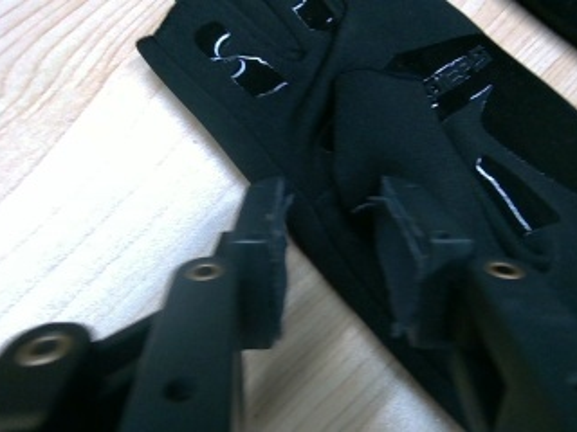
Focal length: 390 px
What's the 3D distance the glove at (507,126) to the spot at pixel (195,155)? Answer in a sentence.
The estimated distance from the spot at pixel (195,155) to the glove at (507,126) is 0.099 m.
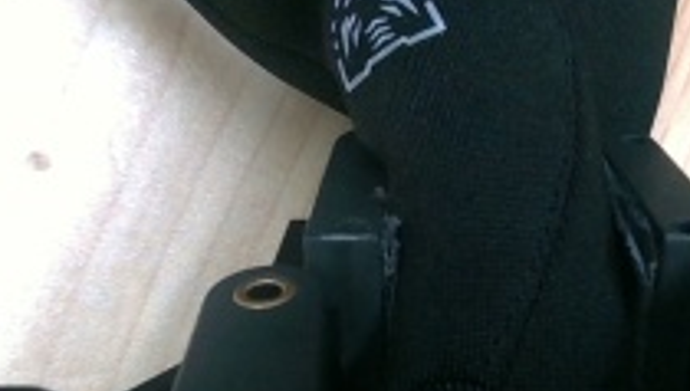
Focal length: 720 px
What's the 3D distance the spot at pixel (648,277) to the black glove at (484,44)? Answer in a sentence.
The estimated distance from the black glove at (484,44) to the spot at pixel (648,277) is 0.034 m.
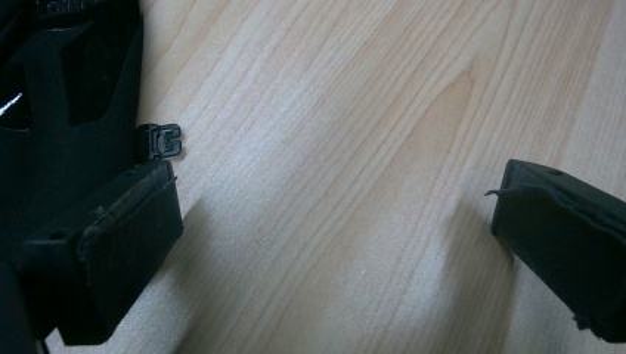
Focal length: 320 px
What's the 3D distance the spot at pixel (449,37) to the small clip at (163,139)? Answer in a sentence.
The estimated distance from the small clip at (163,139) to the spot at pixel (449,37) is 0.115 m.
